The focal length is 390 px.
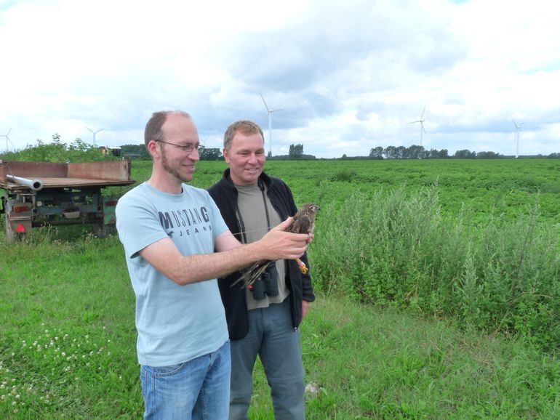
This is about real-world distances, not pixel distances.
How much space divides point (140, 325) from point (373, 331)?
3255mm

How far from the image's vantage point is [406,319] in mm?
4773

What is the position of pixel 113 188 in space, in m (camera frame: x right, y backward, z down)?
(-4.71, -10.89, -0.61)

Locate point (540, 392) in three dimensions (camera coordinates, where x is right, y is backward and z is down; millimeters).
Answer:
(2316, -3438, 1629)

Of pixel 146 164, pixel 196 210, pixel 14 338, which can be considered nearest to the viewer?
pixel 196 210

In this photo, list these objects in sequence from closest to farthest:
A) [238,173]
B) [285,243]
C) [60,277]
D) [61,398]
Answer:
1. [285,243]
2. [238,173]
3. [61,398]
4. [60,277]

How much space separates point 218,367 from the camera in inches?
82.8

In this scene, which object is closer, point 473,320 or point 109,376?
point 109,376

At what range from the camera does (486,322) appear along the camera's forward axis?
175 inches

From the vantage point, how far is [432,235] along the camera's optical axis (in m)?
5.36

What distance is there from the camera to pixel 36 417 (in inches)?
123

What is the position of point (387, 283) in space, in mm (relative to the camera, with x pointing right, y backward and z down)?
(1457, -5242, 1003)

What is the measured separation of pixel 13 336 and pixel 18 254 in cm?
367

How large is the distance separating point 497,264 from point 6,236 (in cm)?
903

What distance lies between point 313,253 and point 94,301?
3358 mm

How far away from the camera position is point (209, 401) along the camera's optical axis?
2094 mm

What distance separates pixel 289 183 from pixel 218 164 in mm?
25156

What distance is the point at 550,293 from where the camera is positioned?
4238mm

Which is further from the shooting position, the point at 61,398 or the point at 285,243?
the point at 61,398

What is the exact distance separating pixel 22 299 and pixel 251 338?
4.55m

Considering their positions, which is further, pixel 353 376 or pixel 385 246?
pixel 385 246

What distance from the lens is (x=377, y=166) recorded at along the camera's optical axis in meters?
45.5

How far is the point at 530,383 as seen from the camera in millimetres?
3545
